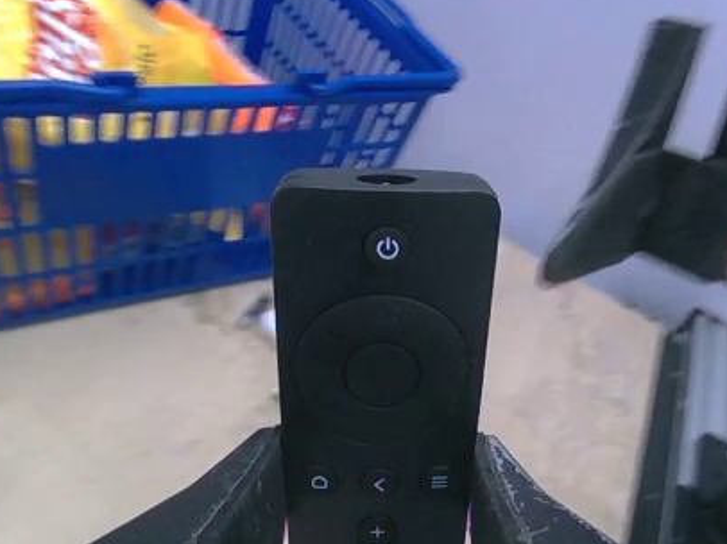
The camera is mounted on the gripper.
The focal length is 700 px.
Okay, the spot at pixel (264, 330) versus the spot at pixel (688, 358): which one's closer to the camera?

The spot at pixel (264, 330).

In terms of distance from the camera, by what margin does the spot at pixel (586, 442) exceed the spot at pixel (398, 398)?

44.1 centimeters.

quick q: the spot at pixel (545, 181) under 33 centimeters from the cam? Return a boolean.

False

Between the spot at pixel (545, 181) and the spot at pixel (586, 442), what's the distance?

29.7 centimeters.

